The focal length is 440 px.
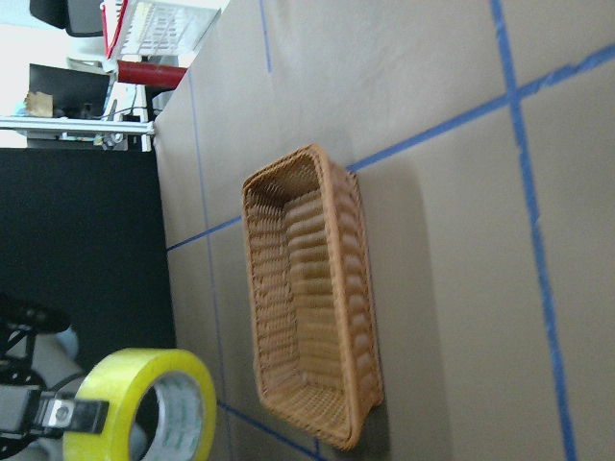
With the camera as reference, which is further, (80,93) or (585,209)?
(80,93)

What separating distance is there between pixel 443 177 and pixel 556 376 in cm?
19.8

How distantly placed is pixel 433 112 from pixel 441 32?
2.95 inches

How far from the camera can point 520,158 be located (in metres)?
0.365

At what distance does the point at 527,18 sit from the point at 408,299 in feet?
0.939

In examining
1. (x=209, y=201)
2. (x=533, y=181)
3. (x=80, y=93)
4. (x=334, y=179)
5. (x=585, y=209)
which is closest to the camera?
(x=585, y=209)

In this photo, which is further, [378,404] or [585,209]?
[378,404]

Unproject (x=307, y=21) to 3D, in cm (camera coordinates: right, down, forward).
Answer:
(-0.1, -29.0, 62.0)

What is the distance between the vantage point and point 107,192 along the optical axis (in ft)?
4.421

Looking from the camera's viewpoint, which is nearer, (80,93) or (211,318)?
(211,318)

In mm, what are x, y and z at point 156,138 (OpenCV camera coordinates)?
(-486, -288, 1417)

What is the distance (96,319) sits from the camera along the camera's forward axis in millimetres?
1274

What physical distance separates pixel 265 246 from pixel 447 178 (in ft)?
1.111

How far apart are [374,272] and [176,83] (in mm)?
1029

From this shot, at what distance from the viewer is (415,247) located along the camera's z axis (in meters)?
0.473

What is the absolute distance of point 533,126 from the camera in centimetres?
35.3

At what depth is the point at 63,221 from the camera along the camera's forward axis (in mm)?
1276

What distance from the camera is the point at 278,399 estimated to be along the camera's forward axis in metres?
0.649

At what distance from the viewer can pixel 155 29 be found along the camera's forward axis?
115.4 centimetres

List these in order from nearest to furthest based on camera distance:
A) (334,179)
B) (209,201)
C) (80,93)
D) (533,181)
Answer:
1. (533,181)
2. (334,179)
3. (209,201)
4. (80,93)

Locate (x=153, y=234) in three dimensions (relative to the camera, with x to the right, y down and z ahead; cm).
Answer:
(-48.6, 1.8, 138.9)

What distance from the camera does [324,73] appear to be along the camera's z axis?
595 mm

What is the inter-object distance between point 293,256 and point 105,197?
898 millimetres
